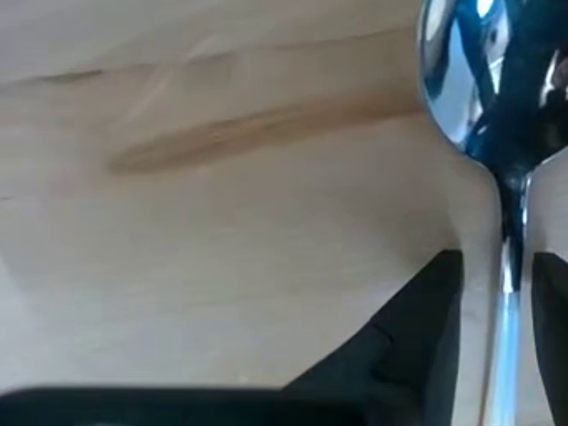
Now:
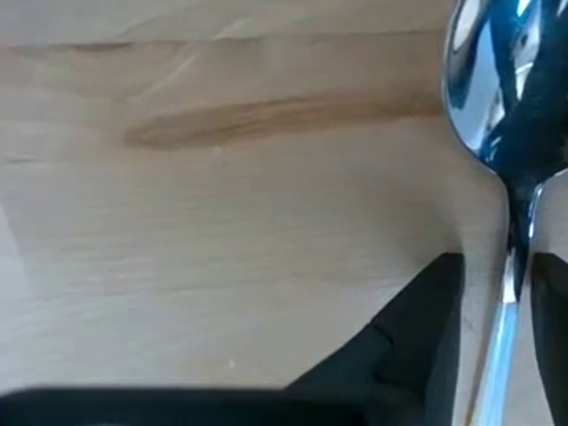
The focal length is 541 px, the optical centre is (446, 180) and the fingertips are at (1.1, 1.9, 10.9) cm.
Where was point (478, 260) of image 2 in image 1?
[475, 253]
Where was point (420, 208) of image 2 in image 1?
[412, 208]
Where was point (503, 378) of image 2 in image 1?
[510, 367]
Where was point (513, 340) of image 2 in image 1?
[517, 328]
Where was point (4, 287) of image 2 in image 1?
[4, 323]
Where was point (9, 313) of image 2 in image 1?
[7, 346]
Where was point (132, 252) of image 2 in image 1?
[125, 277]
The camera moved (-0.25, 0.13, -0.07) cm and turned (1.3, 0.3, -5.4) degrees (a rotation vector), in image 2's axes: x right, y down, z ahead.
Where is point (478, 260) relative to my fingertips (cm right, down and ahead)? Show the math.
Match in image 1: (475, 253)
Lens distortion: small
With the camera's turn undone = (475, 253) rotated by (-1.3, -0.3, 5.4) degrees = (465, 268)
Disparity in x = 465 - 478 = -13 px
Pixels from centre = 465 - 446 = 19 px
Depth = (focal length * move right - pixels from centre * move ahead) / disparity = (541 * (-0.25) - 19 * (-0.07)) / (-13) = (-135.25 - (-1.33)) / (-13) = -133.92 / (-13) = 10.3 cm
Right of the camera = (x - centre x) * depth / focal length = (478 - 446) * 10.3 / 541 = 0.6 cm
Down from the camera = (y - centre y) * depth / focal length = (260 - 180) * 10.3 / 541 = 1.5 cm
From the fingertips = (right, down, depth) - fingertips = (0.6, 1.5, 10.3) - (1.1, 1.9, 10.9) = (-0.5, -0.4, -0.6) cm
Would the fingertips close on that exact spot? yes
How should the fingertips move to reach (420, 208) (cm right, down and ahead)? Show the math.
Match in image 1: (412, 208)
Lens distortion: small
With the camera's turn undone = (412, 208) rotated by (-1.3, -0.3, 5.4) degrees = (406, 217)
Disparity in x = 406 - 420 = -14 px
Pixels from centre = 406 - 446 = -40 px
Depth = (focal length * move right - pixels from centre * move ahead) / disparity = (541 * (-0.25) - (-40) * (-0.07)) / (-14) = (-135.25 - 2.8) / (-14) = -138.05 / (-14) = 9.9 cm
Right of the camera = (x - centre x) * depth / focal length = (420 - 446) * 9.9 / 541 = -0.5 cm
Down from the camera = (y - centre y) * depth / focal length = (208 - 180) * 9.9 / 541 = 0.5 cm
From the fingertips = (right, down, depth) - fingertips = (-0.5, 0.5, 9.9) - (1.1, 1.9, 10.9) = (-1.6, -1.4, -1.0) cm
Would the fingertips close on that exact spot? maybe
